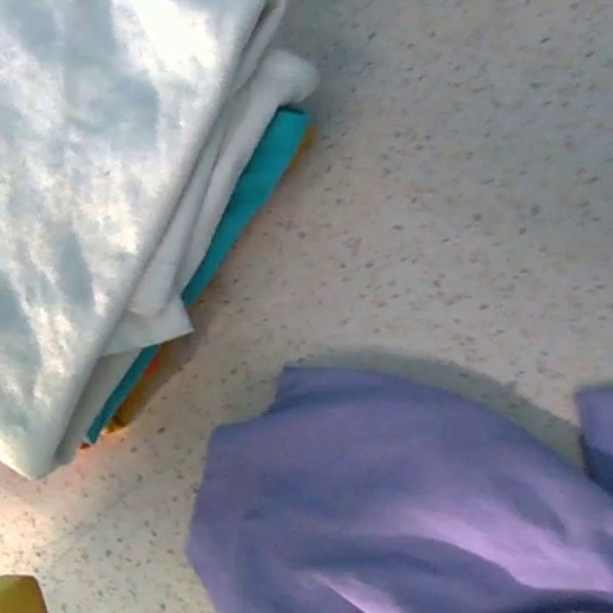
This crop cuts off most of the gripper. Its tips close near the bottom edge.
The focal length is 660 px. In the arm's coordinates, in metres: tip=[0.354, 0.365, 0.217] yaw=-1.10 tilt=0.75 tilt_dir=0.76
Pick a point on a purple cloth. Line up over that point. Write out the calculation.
Purple cloth: pixel (491, 576)
Going straight down, the gripper lands at: (490, 561)
Error right in the picture ≈ 0.000 m
Error up in the picture ≈ -0.007 m
Picture right, in the arm's axes = (cos(yaw), sin(yaw)) = (cos(-1.10), sin(-1.10)) = (0.454, -0.891)
Picture up, in the arm's axes = (-sin(yaw), cos(yaw)) = (0.891, 0.454)
Move = error right · picture right + error up · picture up = 0.000 · (0.454, -0.891) + (-0.007) · (0.891, 0.454) = (-0.006, -0.003) m
Goal = tip + move = (0.354, 0.365) + (-0.006, -0.003) = (0.348, 0.362) m
Length of the move = √((-0.006)² + (-0.003)²) = 0.007 m
Lined up to begin with (within 0.02 m)? 0.007 < 0.02, so yes
